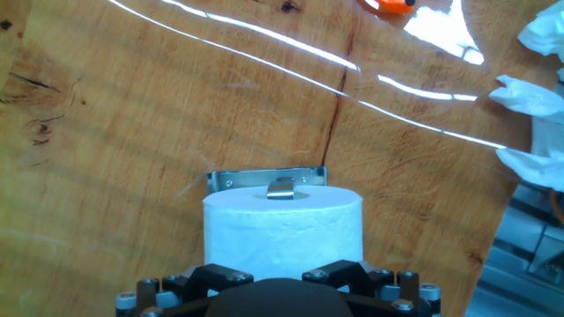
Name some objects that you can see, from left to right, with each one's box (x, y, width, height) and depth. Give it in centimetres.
- white toilet paper roll: [204, 186, 159, 94]; 23.0 cm
- metal toilet paper holder: [206, 166, 122, 34]; 30.3 cm
- crumpled white tissue paper: [490, 75, 74, 117]; 32.9 cm
- crumpled white tissue paper: [518, 0, 46, 81]; 33.2 cm

